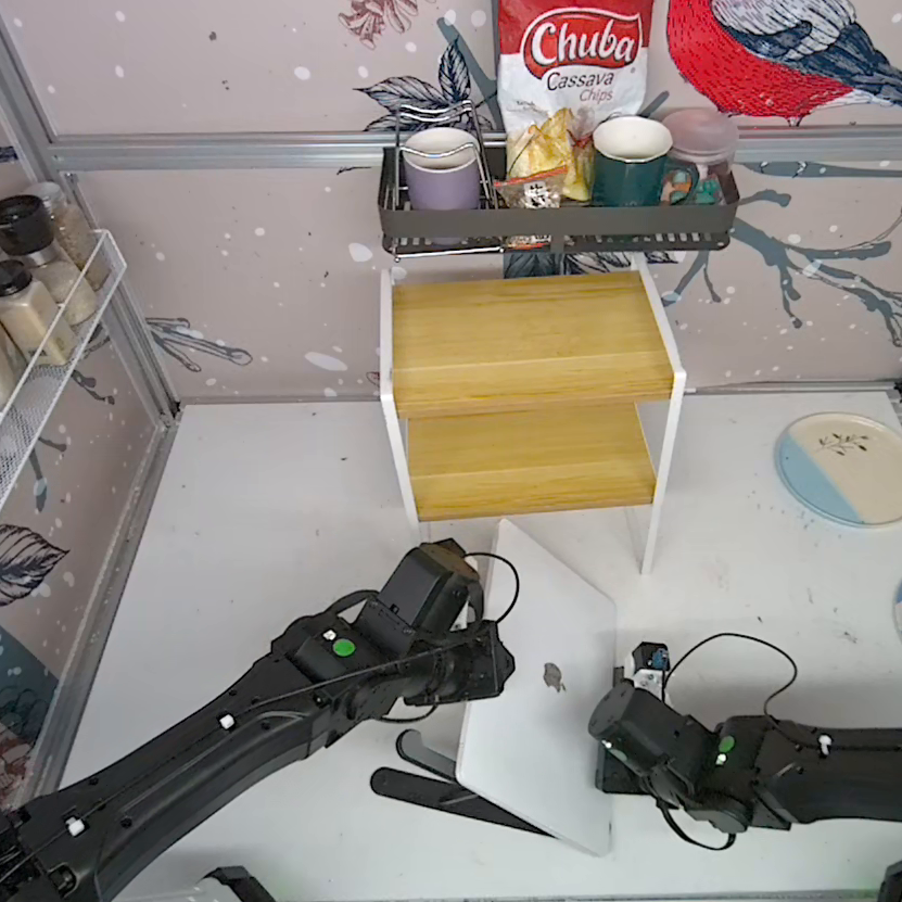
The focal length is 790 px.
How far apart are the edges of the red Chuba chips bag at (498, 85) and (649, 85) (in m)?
0.17
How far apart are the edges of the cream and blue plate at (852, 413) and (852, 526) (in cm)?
20.4
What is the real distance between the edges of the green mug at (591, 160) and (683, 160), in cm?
10.2
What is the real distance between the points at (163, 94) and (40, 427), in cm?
42.1
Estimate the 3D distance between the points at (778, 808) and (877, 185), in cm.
81.7
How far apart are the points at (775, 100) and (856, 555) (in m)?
0.59
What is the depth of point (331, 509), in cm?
111.1
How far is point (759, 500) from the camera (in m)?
1.11
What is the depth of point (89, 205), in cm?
101.0
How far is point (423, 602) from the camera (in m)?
0.60
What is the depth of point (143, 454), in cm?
123.6
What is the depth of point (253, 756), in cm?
49.7
